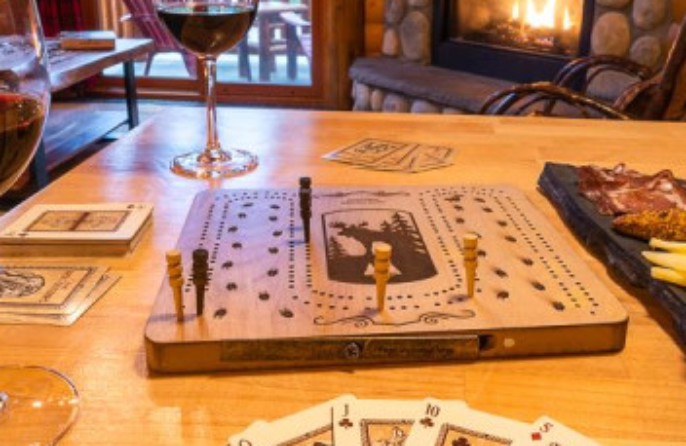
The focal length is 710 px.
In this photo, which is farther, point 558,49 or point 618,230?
point 558,49

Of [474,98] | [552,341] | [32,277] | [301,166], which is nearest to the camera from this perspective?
[552,341]

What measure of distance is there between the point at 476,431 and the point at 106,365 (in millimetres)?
242

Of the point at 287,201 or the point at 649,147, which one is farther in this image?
the point at 649,147

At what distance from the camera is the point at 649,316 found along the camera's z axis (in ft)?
1.76

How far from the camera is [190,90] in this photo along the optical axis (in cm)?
491

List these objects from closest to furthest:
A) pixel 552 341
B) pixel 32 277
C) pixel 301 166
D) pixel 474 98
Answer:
pixel 552 341 < pixel 32 277 < pixel 301 166 < pixel 474 98

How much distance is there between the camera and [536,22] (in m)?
3.55

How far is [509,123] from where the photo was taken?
1022 millimetres

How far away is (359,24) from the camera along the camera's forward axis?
4.47m

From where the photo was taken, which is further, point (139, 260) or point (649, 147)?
point (649, 147)

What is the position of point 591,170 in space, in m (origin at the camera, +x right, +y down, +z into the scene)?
(0.25, -0.06, 0.71)

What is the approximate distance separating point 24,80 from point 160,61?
4.91 m

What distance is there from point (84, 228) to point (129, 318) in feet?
0.49

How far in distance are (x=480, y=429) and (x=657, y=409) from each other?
0.38 ft

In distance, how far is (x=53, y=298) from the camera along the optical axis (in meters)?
0.57

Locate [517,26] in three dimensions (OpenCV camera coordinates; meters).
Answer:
(0.94, -1.06, 3.66)

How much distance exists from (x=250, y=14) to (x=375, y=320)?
582 mm

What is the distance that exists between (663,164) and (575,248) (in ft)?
1.03

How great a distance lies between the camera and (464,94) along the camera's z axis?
339cm

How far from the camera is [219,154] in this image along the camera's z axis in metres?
0.87

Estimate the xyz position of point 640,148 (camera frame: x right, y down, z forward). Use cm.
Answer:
(39, -10, 90)

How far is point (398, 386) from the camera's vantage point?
1.51 feet
